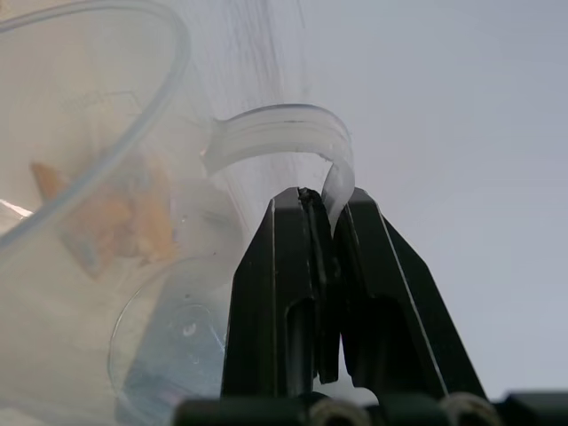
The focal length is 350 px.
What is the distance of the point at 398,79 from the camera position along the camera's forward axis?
56.5 cm

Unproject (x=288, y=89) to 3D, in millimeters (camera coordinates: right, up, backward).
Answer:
(7, 196, -566)

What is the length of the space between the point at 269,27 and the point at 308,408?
0.565 meters

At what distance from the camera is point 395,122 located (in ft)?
1.950

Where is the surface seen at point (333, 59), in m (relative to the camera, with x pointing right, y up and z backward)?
(0.077, 0.240, -0.554)

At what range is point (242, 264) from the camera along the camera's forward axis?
0.066 metres

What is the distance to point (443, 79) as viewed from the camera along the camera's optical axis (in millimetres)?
559

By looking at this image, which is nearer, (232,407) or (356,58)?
(232,407)

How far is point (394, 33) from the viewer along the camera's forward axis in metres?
0.536

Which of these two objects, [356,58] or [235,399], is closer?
[235,399]

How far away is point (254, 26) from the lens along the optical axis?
523mm

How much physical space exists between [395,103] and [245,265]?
1.910ft

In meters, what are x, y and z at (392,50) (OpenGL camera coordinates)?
(0.170, 0.252, -0.545)

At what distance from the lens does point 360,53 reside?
0.551 m

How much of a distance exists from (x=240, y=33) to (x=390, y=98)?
0.854 ft

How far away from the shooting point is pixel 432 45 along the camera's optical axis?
540mm

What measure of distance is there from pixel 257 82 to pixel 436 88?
29.1cm

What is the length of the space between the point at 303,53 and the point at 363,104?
12.9cm

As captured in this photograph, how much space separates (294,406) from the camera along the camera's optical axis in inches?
2.14

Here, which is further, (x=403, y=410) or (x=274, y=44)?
(x=274, y=44)

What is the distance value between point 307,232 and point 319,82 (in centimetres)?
54.3
